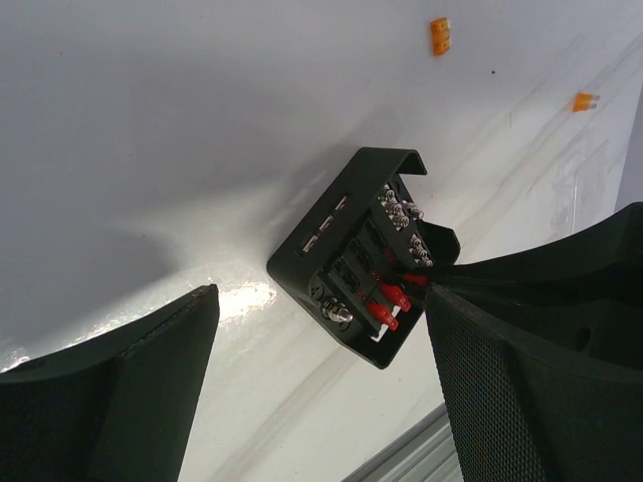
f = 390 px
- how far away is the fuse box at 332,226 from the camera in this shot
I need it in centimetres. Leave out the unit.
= 18.4
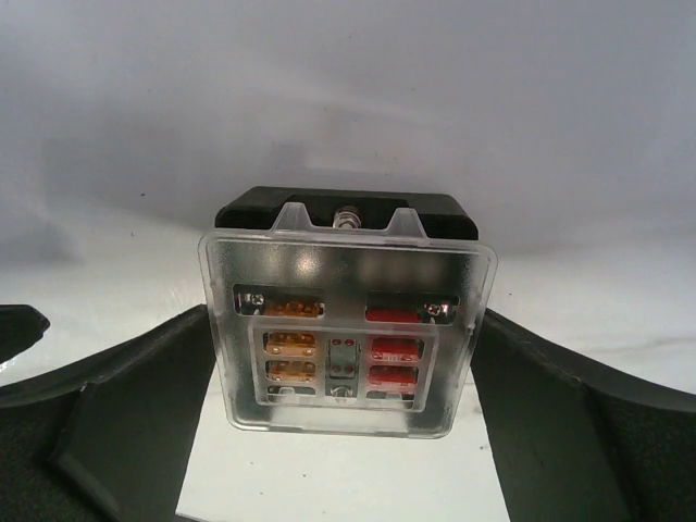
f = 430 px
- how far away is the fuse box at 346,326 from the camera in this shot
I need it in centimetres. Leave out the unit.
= 13.4
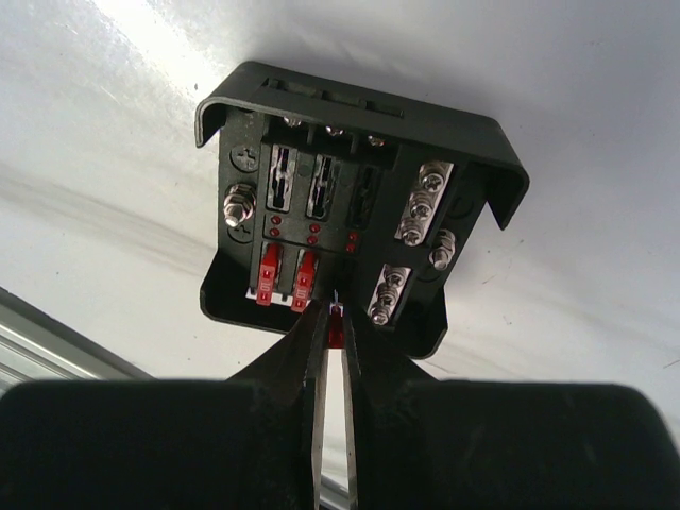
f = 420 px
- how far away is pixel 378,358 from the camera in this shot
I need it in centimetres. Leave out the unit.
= 8.9
